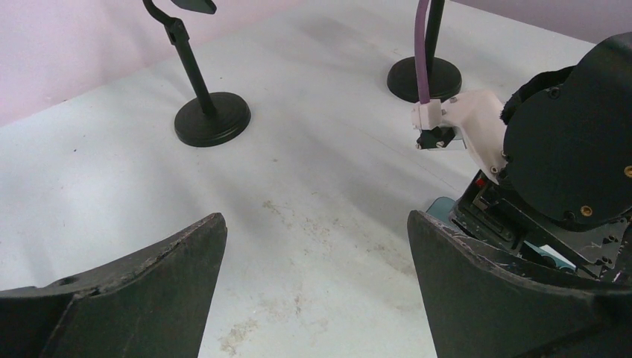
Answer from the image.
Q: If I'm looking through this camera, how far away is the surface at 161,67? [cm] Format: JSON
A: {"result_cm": 60.4}
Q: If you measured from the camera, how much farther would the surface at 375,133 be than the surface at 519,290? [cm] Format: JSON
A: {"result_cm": 37.5}
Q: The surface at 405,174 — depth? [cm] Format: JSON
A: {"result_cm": 38.9}
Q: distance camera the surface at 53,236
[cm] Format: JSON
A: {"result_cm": 37.2}
